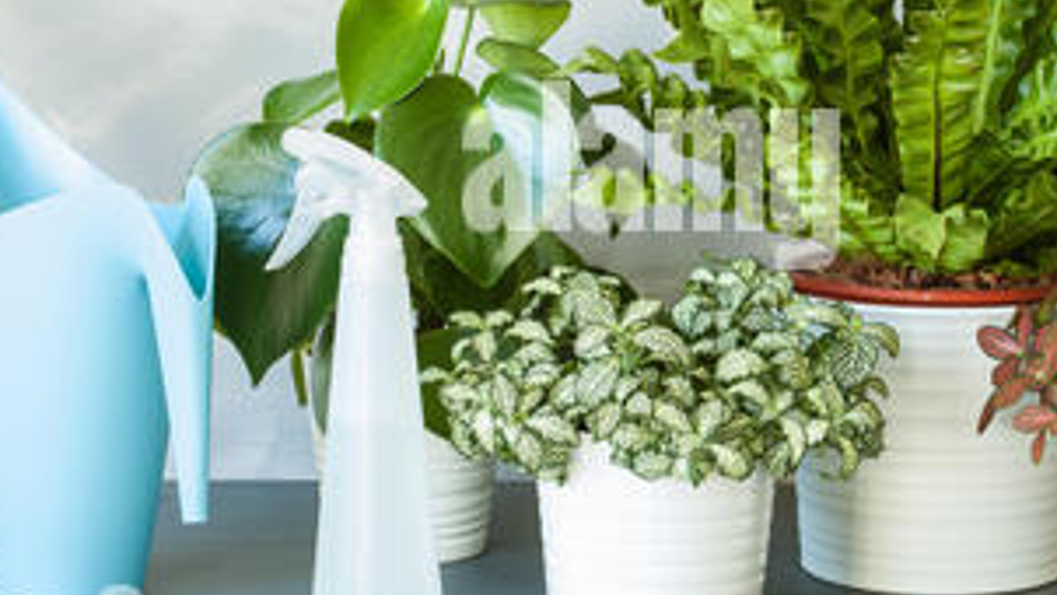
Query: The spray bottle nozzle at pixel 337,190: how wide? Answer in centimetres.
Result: Approx. 5.2 centimetres
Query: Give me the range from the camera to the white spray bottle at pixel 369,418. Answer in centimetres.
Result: Approx. 138.9 centimetres
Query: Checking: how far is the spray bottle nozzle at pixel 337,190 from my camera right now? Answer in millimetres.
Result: Approx. 1395 millimetres
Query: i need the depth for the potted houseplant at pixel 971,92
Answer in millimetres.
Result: Approx. 1449 millimetres
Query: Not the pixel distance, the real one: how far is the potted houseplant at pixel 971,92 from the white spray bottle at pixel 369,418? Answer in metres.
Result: Approx. 0.323 metres
